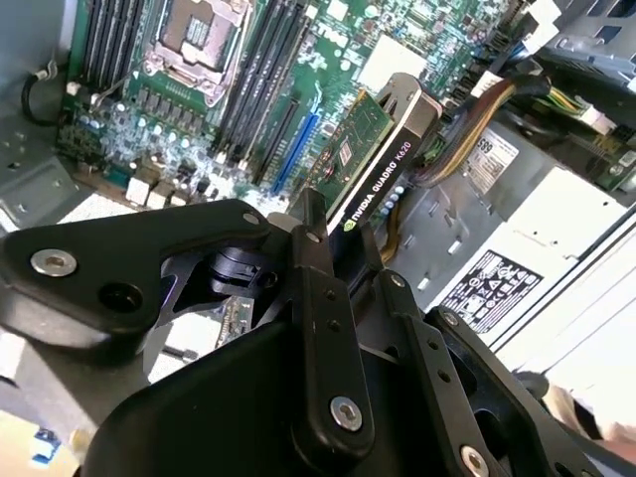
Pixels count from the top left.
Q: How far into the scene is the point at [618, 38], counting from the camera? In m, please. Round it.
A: around 0.23 m
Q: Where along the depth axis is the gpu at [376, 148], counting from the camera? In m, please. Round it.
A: around 0.14 m
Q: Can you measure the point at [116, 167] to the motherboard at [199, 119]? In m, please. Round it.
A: around 0.10 m
